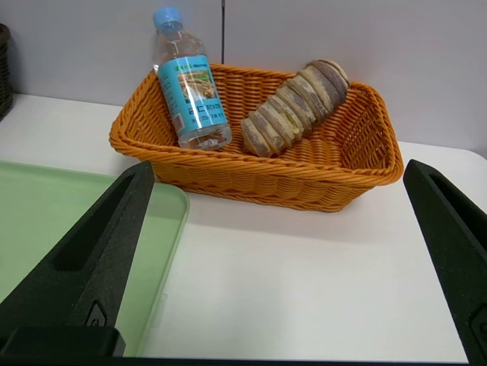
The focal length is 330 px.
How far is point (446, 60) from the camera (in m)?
0.414
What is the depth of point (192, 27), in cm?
41.9
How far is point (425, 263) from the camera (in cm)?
35.0
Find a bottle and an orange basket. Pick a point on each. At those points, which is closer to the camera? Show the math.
Bottle: at (179, 61), depth ≈ 37.3 cm
Orange basket: at (297, 182), depth ≈ 32.6 cm
Depths: 32.6 < 37.3
Closer: orange basket
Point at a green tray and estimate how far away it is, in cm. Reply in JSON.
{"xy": [1, 207], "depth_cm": 35.7}
